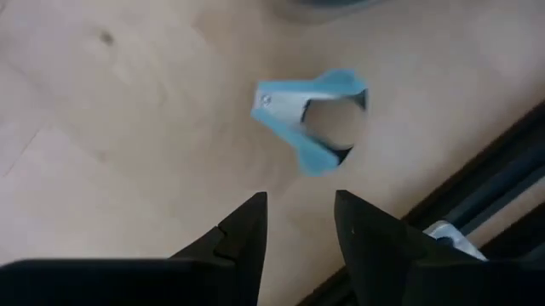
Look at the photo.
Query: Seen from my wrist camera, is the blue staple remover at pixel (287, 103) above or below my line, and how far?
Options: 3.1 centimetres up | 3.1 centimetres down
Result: 3.1 centimetres up
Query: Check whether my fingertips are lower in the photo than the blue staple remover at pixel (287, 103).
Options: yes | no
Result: yes
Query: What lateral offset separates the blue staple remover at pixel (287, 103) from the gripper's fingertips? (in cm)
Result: 0.4 centimetres left
